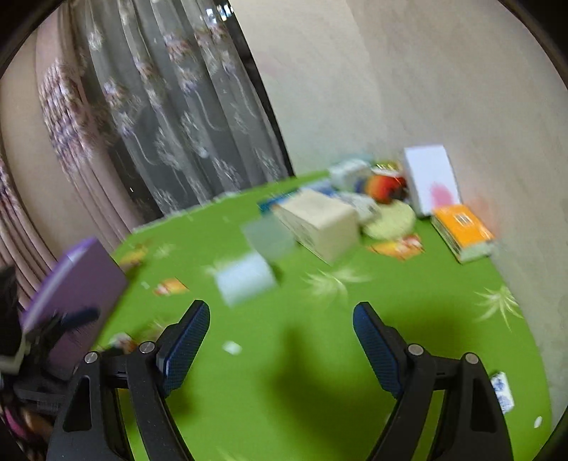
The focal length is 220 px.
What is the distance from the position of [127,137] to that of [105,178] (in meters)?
0.234

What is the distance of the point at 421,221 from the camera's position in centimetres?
26.0

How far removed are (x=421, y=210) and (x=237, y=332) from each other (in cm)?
27.1

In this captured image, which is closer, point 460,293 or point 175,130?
point 460,293

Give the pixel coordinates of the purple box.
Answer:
(76,280)

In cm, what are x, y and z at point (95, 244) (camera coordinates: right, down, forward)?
(-34.3, 0.4, 30.1)

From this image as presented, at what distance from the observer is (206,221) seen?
19.27 inches

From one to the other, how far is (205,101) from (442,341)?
990mm

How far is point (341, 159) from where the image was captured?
471 mm

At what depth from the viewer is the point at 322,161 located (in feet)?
1.574

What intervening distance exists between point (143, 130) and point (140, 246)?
24.98 inches

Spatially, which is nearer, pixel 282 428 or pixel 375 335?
pixel 375 335

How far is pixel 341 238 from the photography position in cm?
25.4

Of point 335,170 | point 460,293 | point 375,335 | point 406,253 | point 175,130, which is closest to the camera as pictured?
point 375,335

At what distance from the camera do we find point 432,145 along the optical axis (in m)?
0.229

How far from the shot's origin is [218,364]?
0.641 feet

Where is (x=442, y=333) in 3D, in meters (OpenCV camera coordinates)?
(0.144, 0.081, 0.143)

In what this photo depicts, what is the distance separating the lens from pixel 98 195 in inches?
29.32
